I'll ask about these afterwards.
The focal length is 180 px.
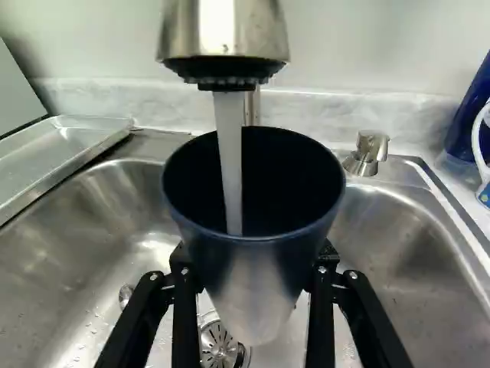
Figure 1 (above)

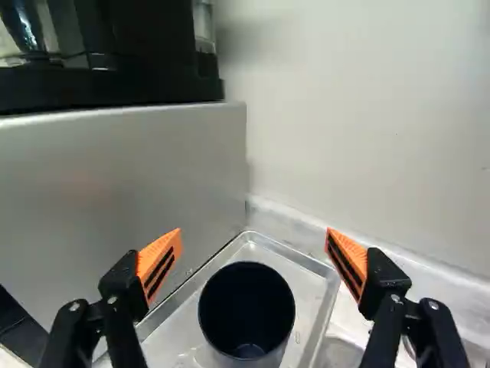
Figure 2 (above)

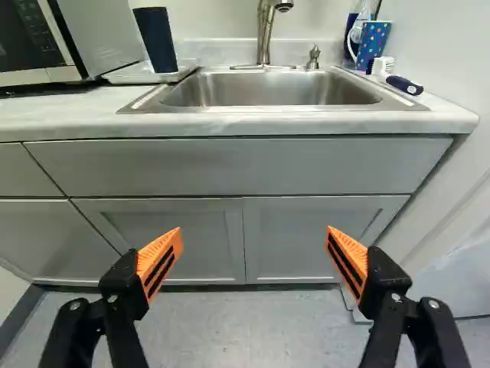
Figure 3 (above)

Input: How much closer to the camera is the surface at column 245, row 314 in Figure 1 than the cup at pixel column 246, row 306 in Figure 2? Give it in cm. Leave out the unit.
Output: 12.3
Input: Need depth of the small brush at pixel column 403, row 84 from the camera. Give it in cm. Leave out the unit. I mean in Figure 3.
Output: 45.1
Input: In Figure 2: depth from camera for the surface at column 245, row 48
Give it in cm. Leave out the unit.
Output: 36.0
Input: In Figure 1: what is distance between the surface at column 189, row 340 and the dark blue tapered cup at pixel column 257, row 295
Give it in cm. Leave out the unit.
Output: 3.8
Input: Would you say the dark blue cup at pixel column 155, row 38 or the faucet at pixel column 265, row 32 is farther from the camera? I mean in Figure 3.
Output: faucet
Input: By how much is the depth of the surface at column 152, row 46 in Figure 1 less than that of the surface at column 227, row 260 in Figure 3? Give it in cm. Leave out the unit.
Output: 39.9
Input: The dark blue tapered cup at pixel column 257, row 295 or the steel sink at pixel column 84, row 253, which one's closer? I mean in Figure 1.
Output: dark blue tapered cup
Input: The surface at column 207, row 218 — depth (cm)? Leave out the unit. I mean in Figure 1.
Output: 13.9
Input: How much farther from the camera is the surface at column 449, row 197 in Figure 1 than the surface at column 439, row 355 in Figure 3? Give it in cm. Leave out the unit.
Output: 17.5
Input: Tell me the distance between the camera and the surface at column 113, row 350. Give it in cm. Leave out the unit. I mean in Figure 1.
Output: 8.0
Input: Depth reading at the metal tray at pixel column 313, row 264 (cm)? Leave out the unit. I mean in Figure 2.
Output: 39.1
